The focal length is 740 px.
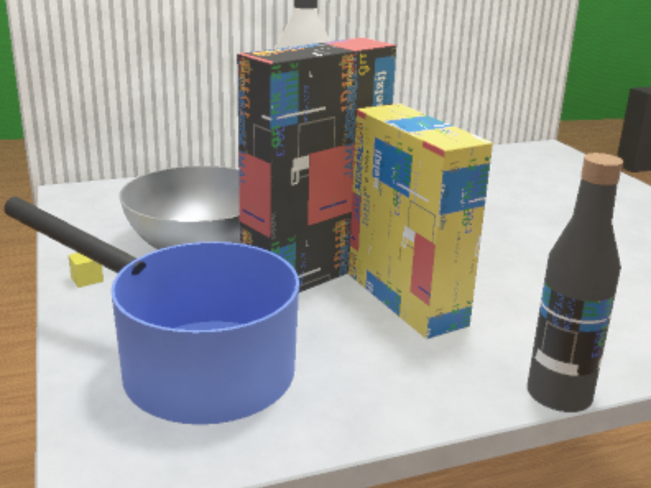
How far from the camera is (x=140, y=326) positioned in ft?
2.01

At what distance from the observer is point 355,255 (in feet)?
2.87

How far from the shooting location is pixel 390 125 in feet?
2.49

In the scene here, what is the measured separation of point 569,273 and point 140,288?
0.40 metres

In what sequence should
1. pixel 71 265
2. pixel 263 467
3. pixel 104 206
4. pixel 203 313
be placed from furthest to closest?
pixel 104 206, pixel 71 265, pixel 203 313, pixel 263 467

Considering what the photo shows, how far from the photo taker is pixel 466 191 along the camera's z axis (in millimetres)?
721

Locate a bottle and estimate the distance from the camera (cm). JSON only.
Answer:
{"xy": [577, 294], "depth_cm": 62.8}

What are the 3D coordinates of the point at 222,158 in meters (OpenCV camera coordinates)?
(-0.172, -0.143, 1.225)

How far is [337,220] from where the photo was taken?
85.7cm

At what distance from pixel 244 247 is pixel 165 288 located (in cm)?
9.1

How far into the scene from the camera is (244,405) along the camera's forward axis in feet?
2.13

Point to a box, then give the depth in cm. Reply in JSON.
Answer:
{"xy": [304, 147], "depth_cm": 78.2}

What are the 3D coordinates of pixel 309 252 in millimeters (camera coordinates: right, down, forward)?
(-18, 9, 844)

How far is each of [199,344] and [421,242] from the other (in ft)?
0.85

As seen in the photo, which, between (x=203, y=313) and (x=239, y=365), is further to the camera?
(x=203, y=313)

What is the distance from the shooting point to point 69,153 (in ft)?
3.73

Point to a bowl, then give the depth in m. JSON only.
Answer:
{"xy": [184, 202], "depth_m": 1.010}

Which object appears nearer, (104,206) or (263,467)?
(263,467)

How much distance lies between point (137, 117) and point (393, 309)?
22.17 inches

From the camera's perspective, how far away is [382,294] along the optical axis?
838 millimetres
